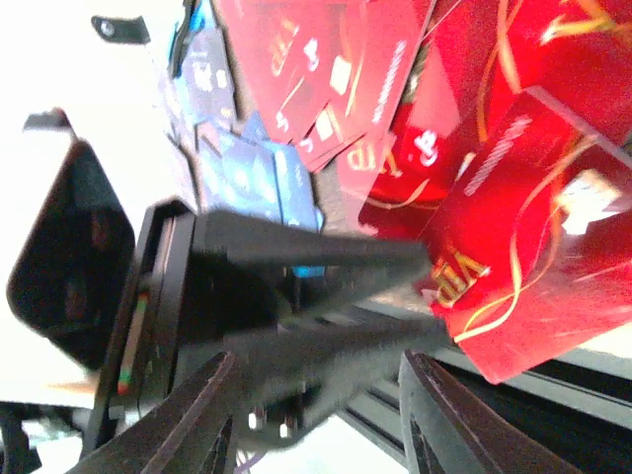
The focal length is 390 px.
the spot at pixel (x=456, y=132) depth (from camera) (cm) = 10.9
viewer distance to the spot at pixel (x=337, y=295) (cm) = 15.0
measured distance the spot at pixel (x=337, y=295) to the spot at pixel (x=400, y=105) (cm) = 7.3
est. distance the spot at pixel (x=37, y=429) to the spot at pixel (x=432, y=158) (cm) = 16.8
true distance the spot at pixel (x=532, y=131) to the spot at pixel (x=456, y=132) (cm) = 2.2
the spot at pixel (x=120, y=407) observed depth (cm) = 10.4
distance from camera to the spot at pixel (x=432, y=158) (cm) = 12.0
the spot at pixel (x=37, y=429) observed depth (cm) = 13.9
